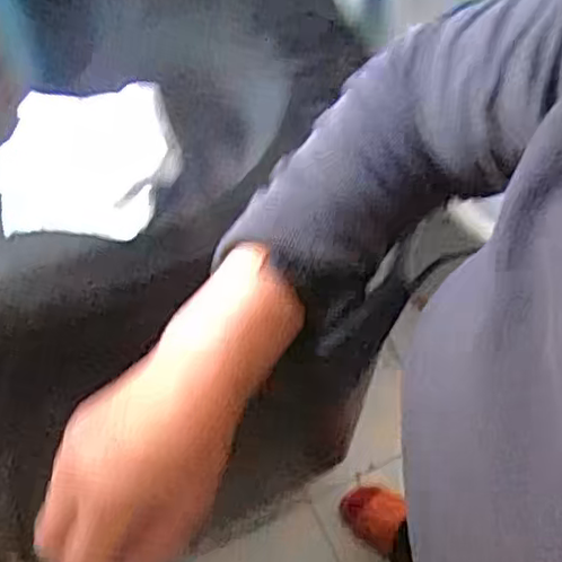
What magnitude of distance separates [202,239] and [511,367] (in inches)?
29.59

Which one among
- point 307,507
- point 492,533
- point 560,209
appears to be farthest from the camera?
point 307,507

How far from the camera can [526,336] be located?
0.933 ft

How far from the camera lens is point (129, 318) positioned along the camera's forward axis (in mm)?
1106

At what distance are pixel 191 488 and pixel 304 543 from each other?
41.37 inches

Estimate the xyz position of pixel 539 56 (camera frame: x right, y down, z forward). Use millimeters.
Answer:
(106, -91, 296)

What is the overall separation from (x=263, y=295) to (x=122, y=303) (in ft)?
2.410

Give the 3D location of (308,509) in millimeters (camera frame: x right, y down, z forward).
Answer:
(52, 432, 1365)

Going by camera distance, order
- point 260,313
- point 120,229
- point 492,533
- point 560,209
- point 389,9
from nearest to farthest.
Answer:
point 560,209 → point 492,533 → point 260,313 → point 120,229 → point 389,9

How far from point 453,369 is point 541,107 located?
0.125 m

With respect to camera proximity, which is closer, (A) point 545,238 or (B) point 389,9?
(A) point 545,238

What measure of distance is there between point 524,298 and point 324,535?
3.826 ft

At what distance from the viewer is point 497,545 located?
30.2cm

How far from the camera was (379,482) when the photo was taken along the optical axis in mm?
1362

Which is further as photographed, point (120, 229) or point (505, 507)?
point (120, 229)

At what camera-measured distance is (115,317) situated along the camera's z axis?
109.8 centimetres

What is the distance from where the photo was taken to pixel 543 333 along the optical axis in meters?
0.277

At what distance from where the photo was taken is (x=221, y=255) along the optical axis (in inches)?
16.12

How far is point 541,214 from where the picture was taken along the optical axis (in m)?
0.279

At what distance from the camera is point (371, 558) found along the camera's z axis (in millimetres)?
1323

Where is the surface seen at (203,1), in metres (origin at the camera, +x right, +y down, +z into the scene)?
(-0.090, -0.326, 0.851)

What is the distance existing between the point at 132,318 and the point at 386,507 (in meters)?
0.613

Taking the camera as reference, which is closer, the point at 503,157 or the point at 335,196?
the point at 503,157
